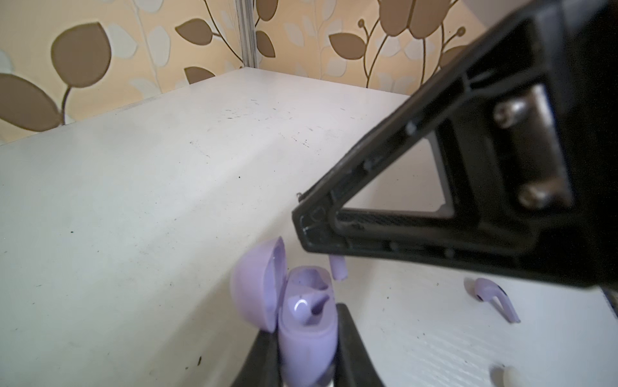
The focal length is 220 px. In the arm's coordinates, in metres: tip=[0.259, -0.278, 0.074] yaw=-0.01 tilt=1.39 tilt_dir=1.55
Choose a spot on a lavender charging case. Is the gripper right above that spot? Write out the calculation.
Lavender charging case: at (288, 302)
Spot straight below the gripper: (308, 315)
Offset right in the image ≈ -0.008 m
Offset up in the image ≈ -0.003 m
Image right, in the arm's axes = (cos(yaw), sin(yaw)) = (cos(-0.01), sin(-0.01)) = (1.000, -0.010)
Image up, in the arm's axes = (-sin(yaw), cos(yaw)) = (0.010, 1.000)
Move = offset right × image right + offset up × image up = -0.008 × (1.000, -0.010) + (-0.003) × (0.010, 1.000) = (-0.008, -0.003) m
Target = tip + move = (0.259, -0.278) + (-0.008, -0.003) = (0.251, -0.281) m
Distance to move = √((-0.008)² + (-0.003)²) = 0.009 m
Lined up (within 0.02 m)? 0.009 < 0.02, so yes
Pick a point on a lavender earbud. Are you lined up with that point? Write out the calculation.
Lavender earbud: at (488, 289)
Spot straight below the gripper: (308, 315)
Offset right in the image ≈ 0.138 m
Offset up in the image ≈ 0.042 m
Image right, in the arm's axes = (cos(yaw), sin(yaw)) = (cos(-0.01), sin(-0.01)) = (1.000, -0.010)
Image up, in the arm's axes = (-sin(yaw), cos(yaw)) = (0.010, 1.000)
Move = offset right × image right + offset up × image up = 0.138 × (1.000, -0.010) + 0.042 × (0.010, 1.000) = (0.138, 0.041) m
Target = tip + move = (0.259, -0.278) + (0.138, 0.041) = (0.397, -0.237) m
Distance to move = √(0.138² + 0.041²) = 0.144 m
Lined up (within 0.02 m)? 0.144 ≥ 0.02, so no
